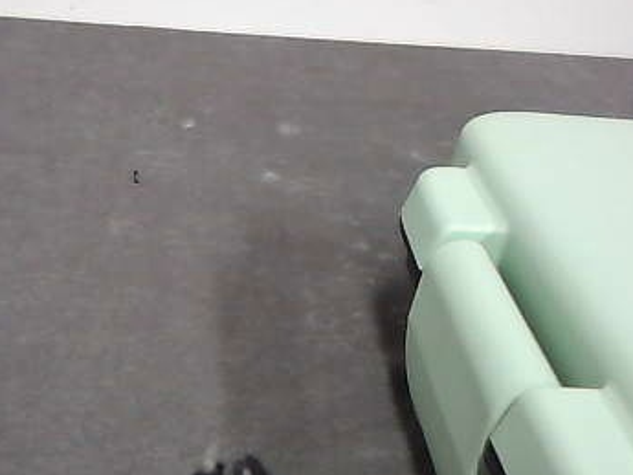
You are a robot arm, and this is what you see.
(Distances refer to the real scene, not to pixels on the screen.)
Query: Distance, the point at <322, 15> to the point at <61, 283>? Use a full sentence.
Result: The Euclidean distance from the point at <322, 15> to the point at <61, 283> measures 41.6 cm.
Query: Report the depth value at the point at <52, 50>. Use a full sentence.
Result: The distance between the camera and the point at <52, 50> comes out to 60.8 cm.
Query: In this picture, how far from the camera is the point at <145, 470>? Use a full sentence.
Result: The point at <145, 470> has a depth from the camera of 26.8 cm.
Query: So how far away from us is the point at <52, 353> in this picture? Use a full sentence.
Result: The range from the camera to the point at <52, 353> is 31.3 cm.
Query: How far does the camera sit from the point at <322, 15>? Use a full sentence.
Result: From the viewpoint of this photo, the point at <322, 15> is 69.8 cm away.
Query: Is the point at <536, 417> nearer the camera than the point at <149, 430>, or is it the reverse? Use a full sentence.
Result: Weighing the point at <536, 417> against the point at <149, 430> for camera distance, the nearer is the point at <536, 417>.
